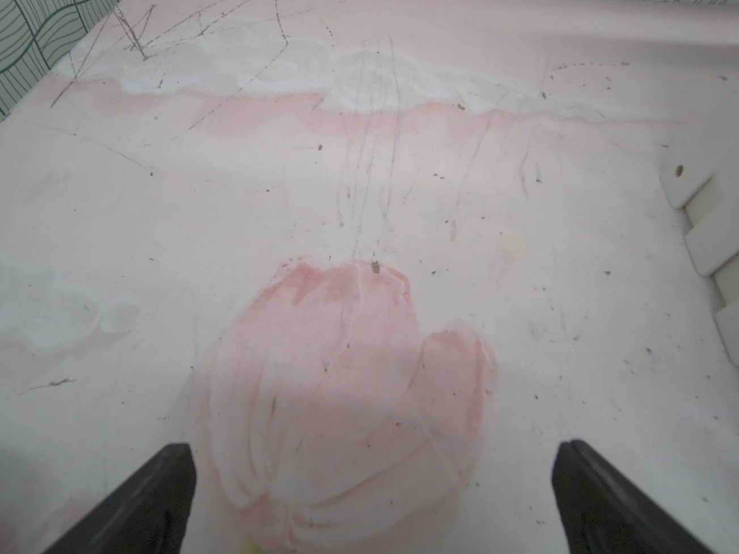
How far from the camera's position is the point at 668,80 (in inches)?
9.77

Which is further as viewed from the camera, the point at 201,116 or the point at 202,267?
the point at 201,116

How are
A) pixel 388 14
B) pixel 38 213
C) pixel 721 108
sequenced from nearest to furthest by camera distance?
pixel 721 108 → pixel 38 213 → pixel 388 14

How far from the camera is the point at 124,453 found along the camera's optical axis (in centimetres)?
14.5

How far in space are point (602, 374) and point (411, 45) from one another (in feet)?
0.794

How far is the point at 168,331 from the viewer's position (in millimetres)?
168

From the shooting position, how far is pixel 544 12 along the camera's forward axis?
0.979ft

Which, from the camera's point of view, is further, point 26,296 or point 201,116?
point 201,116

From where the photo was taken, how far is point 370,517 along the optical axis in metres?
0.133

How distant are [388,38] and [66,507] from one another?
0.308 metres

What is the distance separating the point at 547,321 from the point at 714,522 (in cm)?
7.7

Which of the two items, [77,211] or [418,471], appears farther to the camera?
[77,211]

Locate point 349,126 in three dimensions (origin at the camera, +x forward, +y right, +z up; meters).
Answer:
(0.231, -0.012, 0.088)

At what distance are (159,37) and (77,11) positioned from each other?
0.426ft

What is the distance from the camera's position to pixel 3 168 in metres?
0.220

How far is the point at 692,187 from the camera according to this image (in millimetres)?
182

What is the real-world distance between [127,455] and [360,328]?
0.312 feet

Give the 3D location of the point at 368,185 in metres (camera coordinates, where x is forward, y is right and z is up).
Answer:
(0.207, 0.000, 0.048)

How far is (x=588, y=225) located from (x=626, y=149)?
0.066 metres

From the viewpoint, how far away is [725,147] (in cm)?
16.4

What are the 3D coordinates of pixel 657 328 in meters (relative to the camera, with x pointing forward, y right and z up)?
(0.163, 0.123, -0.020)

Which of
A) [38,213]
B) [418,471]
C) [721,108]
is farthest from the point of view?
[38,213]

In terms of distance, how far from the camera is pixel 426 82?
253 mm
